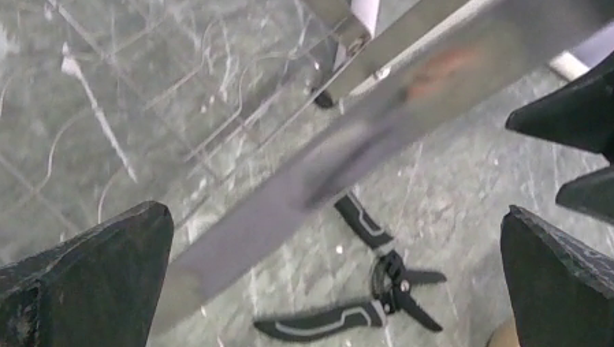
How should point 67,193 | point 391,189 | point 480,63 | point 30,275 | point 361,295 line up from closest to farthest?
point 30,275, point 480,63, point 67,193, point 361,295, point 391,189

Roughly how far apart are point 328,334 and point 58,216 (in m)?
0.191

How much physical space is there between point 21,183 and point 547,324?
321 millimetres

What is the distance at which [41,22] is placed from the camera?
389 mm

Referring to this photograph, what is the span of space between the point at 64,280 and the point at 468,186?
492 mm

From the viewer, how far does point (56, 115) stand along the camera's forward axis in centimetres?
37.6

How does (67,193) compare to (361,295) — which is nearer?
(67,193)

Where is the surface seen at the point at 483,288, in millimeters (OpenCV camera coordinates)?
(158, 103, 520)

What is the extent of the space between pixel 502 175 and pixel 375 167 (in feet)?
1.435

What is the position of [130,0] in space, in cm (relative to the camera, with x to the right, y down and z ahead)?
(-12.5, -12.4, 42.7)

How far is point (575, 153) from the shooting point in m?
0.672

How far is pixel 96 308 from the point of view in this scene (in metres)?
0.113

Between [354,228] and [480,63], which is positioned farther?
[354,228]

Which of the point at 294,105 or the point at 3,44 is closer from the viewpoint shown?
the point at 3,44

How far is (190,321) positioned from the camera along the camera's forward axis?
378mm

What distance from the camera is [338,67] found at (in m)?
0.493

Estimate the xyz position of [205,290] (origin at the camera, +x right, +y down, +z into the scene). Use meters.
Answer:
(-0.040, 0.046, 0.242)

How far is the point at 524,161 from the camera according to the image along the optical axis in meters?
0.611

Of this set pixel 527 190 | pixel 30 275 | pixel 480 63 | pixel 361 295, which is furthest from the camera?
pixel 527 190

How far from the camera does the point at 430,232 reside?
1.663ft

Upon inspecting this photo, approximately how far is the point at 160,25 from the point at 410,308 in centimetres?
28.5

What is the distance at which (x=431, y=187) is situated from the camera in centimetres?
52.6

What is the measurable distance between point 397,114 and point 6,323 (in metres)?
0.114
